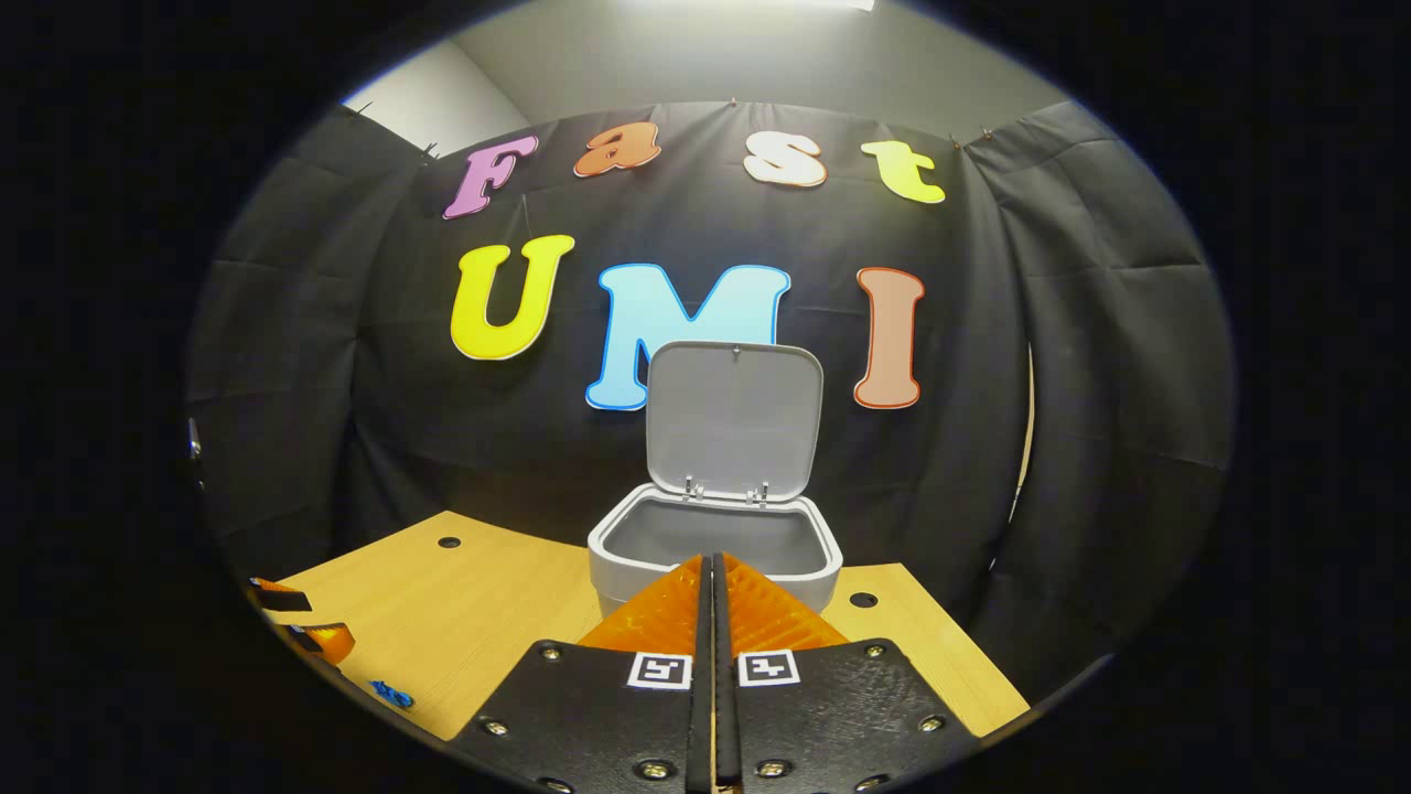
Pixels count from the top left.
- width (the lid near [732, 389]): 18.7 centimetres
- camera depth of the lid near [732, 389]: 36.6 centimetres
